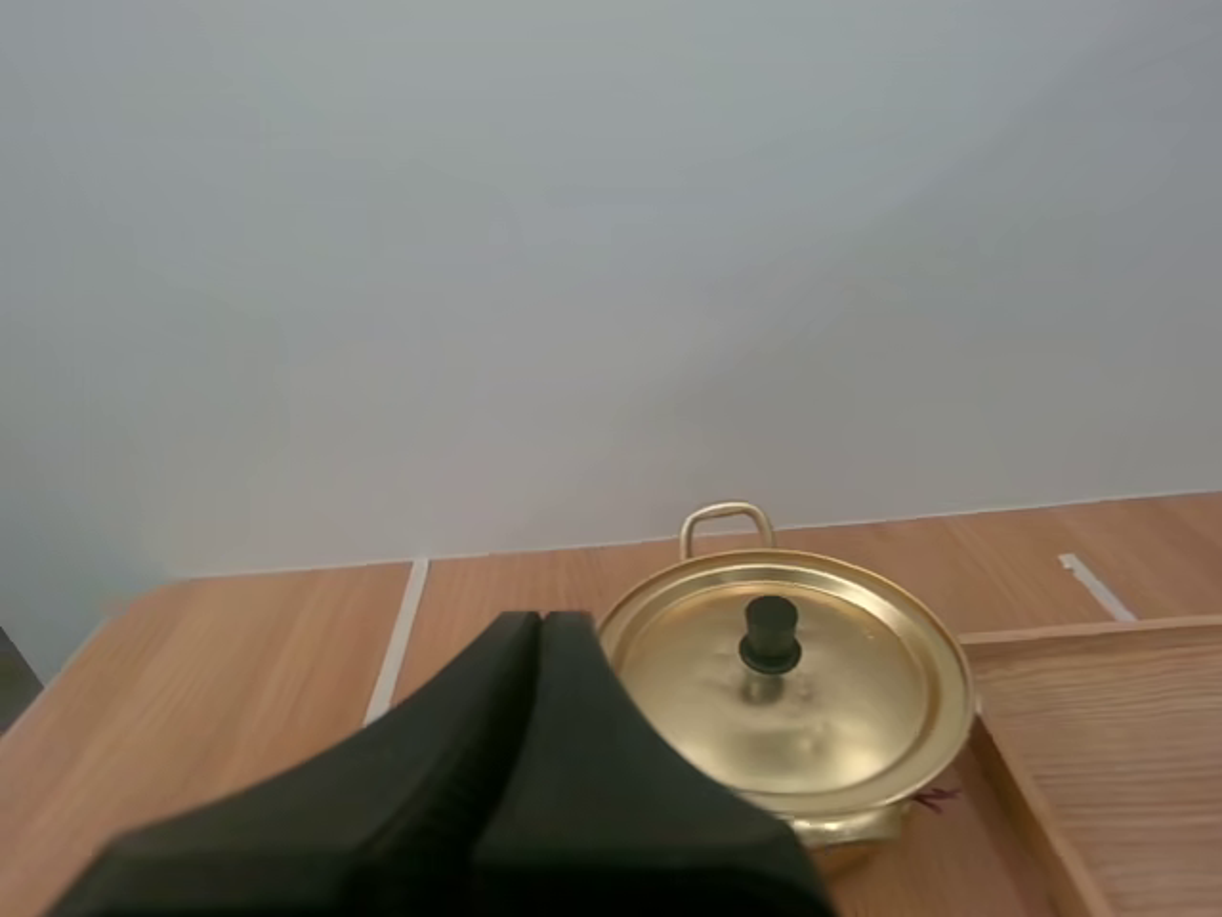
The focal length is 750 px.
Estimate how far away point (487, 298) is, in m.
0.459
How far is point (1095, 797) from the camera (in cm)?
33.6
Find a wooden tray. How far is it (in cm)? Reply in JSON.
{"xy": [1096, 746], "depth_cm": 35.9}
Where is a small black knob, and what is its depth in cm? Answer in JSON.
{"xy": [770, 648], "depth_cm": 32.6}
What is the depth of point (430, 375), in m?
0.483
